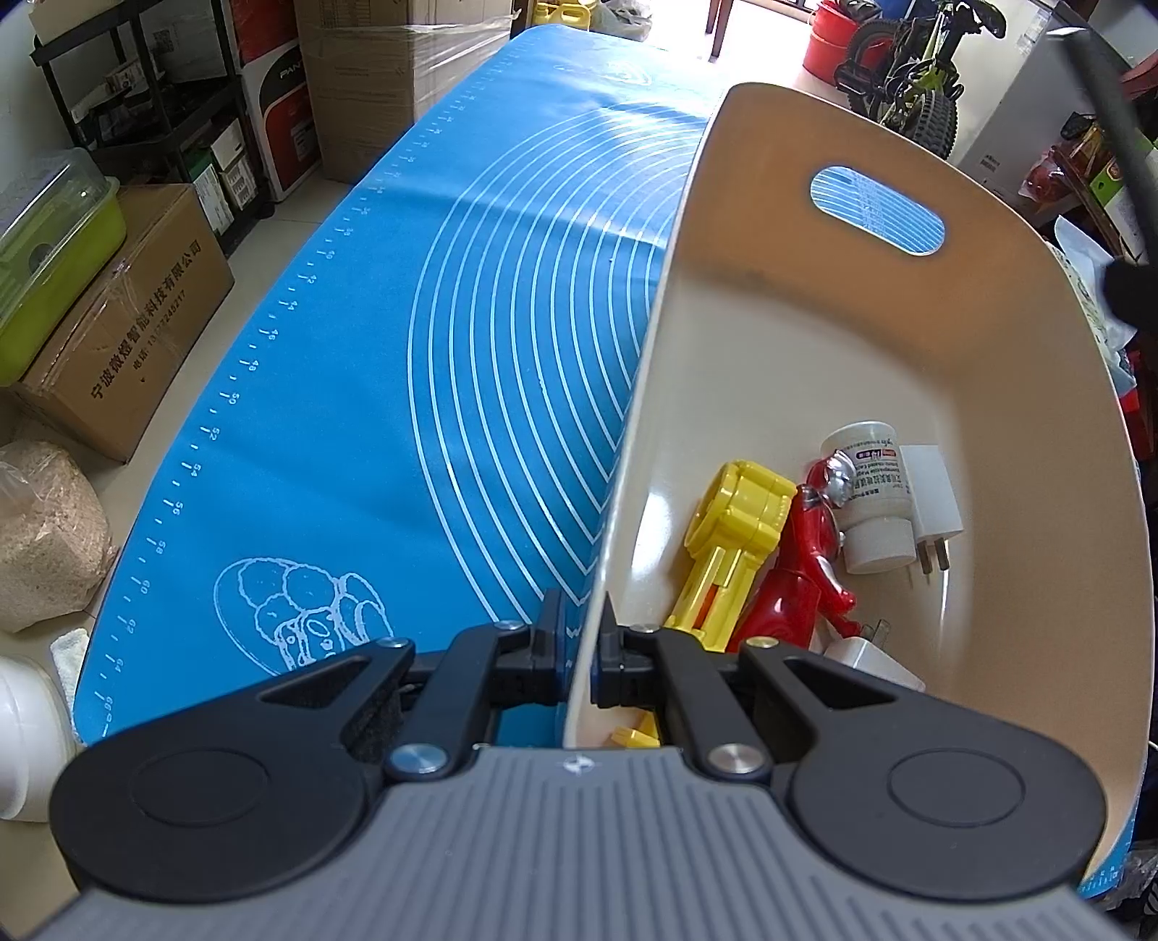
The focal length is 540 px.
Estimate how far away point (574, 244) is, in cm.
28.4
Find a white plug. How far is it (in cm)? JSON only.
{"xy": [933, 499], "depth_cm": 21.8}
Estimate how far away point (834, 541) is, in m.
0.198
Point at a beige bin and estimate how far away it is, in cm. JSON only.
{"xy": [904, 347], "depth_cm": 28.1}
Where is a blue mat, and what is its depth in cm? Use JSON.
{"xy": [347, 404], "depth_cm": 22.6}
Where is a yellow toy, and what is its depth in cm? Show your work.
Position in the image: (732, 536)
Edge pixels: (686, 533), (759, 570)
Apparent size = sqrt((759 - 686)^2 + (570 - 533)^2) = 82 px
True size: about 3.0 cm
Distance = focal length * true size / apparent size = 540 * 3.0 / 82 = 19.8 cm
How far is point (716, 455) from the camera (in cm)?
23.8
